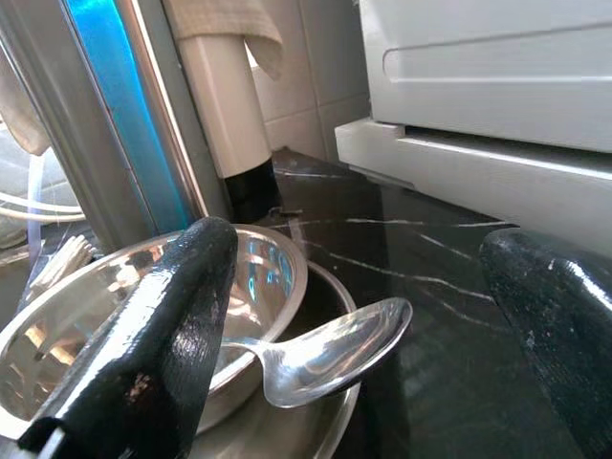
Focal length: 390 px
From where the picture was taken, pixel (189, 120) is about 0.284 m away.
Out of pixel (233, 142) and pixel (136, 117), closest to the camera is pixel (136, 117).
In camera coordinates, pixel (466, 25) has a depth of 0.341 m.
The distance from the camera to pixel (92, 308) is 0.202 m.
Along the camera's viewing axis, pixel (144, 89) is 0.264 m out.
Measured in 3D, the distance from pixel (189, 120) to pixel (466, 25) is 0.259 m.
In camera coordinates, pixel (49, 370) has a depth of 0.173 m.
